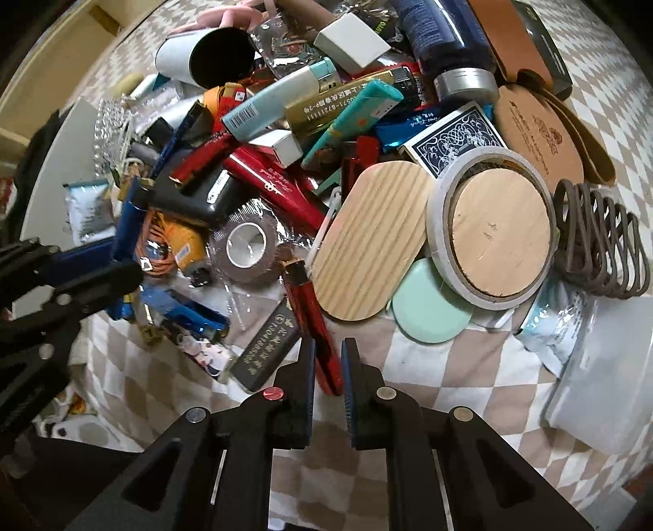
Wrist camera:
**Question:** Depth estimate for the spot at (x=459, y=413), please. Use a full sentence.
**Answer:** The spot at (x=459, y=413) is at a depth of 7 centimeters.

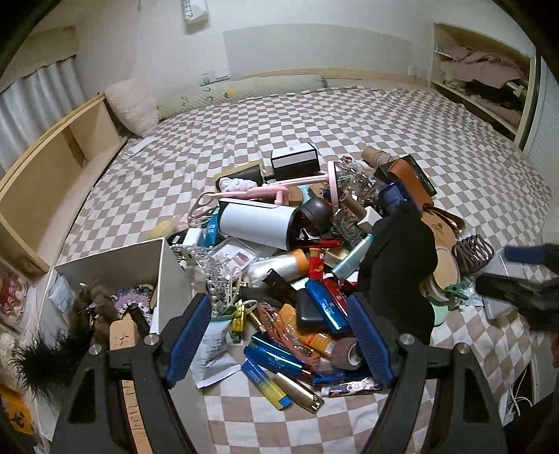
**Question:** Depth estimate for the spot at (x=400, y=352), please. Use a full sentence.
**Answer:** The spot at (x=400, y=352) is at a depth of 6 centimeters.

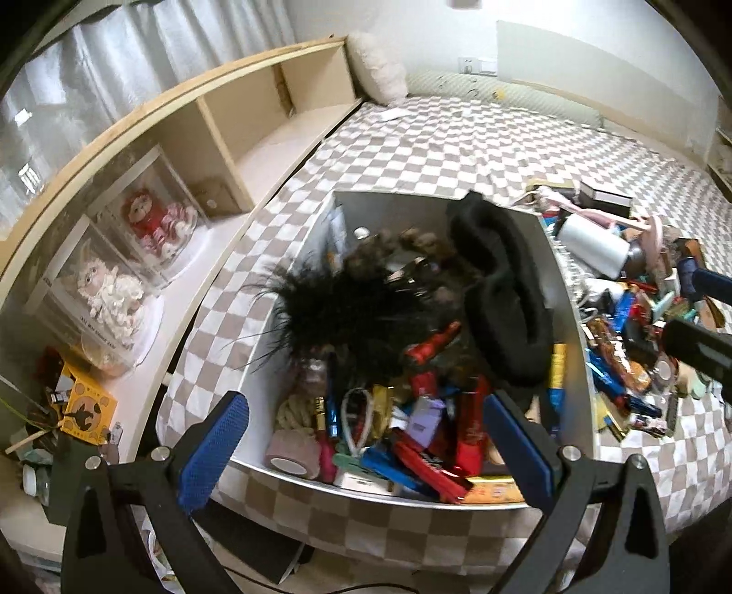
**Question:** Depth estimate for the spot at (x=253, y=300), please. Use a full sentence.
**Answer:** The spot at (x=253, y=300) is at a depth of 37 centimeters.

